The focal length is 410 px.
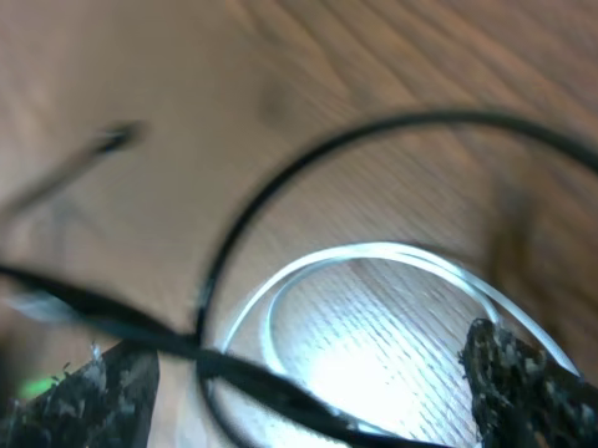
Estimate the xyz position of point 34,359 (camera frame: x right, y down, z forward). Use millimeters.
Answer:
(-222, 113, 338)

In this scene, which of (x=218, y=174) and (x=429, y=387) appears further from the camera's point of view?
(x=218, y=174)

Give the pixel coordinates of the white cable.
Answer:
(380, 254)

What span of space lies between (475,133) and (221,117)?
14.8 centimetres

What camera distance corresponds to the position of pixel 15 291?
0.376 meters

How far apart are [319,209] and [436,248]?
0.059 m

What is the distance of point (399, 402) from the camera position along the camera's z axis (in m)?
0.160

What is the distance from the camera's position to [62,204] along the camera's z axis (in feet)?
1.131

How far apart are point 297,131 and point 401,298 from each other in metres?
0.100

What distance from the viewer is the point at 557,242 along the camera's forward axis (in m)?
0.137

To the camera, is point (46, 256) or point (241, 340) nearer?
point (241, 340)

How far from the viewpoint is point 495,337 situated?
82 millimetres

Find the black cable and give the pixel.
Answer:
[430, 121]

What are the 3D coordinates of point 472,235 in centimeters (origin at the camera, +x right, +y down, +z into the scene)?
(6.6, 0.4, 15.3)

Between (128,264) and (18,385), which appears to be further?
(18,385)

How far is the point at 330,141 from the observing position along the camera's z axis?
0.643 feet

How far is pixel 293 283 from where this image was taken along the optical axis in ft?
0.647

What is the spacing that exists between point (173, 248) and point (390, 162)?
0.147 metres

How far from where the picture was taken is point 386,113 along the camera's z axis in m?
0.181
